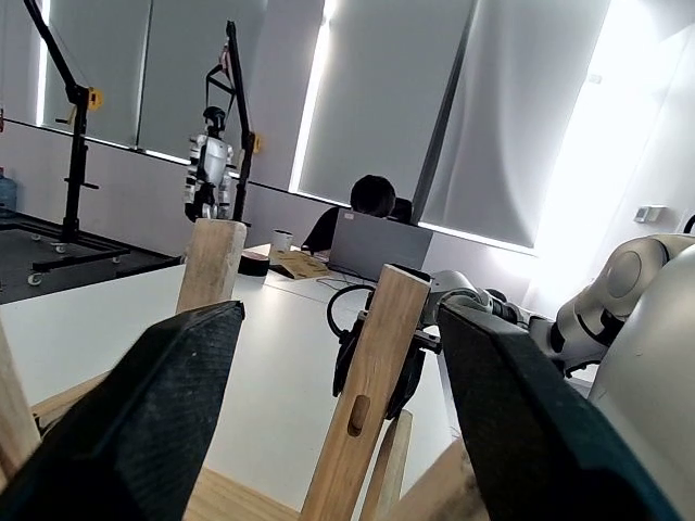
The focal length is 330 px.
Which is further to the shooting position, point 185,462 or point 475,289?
point 475,289

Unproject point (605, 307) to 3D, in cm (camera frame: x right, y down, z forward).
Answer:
(26.3, 2.4, 33.8)

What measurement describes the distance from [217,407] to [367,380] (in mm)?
144

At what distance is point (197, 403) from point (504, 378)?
0.065m

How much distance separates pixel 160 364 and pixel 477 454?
2.68 inches

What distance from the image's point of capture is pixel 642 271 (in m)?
0.303

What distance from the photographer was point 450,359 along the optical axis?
0.294 feet

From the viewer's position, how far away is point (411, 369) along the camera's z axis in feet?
0.852

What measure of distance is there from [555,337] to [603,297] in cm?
7.9

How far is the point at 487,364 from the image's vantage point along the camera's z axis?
7.0cm

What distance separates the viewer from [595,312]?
34.8cm

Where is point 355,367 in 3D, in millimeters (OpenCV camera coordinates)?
(5, 56, 219)

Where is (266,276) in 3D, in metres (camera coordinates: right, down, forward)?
(-0.224, -0.020, 0.897)

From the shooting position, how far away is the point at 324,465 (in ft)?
0.746

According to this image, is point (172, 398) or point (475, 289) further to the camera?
point (475, 289)

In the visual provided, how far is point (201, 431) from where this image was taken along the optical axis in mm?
75

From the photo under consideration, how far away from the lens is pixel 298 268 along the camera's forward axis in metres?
0.988

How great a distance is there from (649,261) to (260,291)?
0.690 metres

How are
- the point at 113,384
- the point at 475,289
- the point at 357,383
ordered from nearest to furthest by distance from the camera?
the point at 113,384
the point at 357,383
the point at 475,289

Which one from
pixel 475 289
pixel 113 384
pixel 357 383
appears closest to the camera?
pixel 113 384

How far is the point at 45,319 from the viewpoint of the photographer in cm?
46.1

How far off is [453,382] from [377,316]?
5.12 inches
